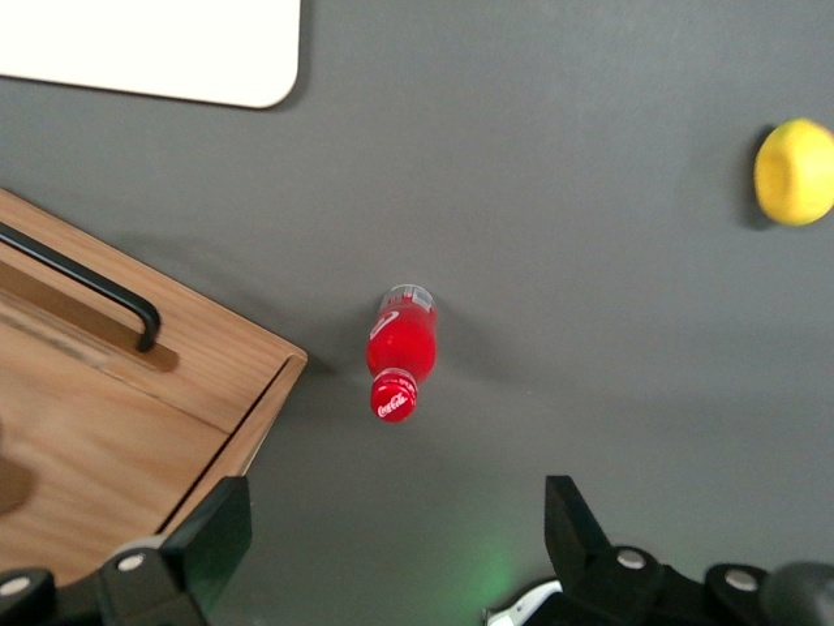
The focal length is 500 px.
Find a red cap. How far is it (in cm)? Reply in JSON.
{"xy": [395, 387], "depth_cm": 29.8}
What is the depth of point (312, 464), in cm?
52.8
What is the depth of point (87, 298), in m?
0.36
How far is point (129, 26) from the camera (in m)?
0.40
